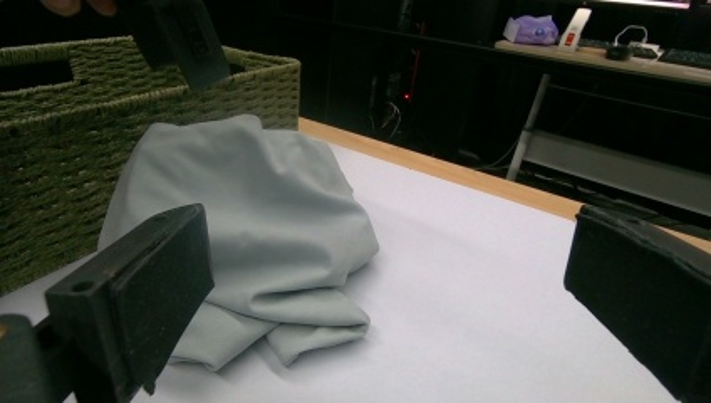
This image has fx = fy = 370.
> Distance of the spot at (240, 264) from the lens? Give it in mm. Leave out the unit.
227
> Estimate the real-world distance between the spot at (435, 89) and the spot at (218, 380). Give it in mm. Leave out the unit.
1668
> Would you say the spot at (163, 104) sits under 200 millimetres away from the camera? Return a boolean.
False
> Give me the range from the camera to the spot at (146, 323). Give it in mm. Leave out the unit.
64
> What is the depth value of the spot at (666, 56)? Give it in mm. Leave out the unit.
1069
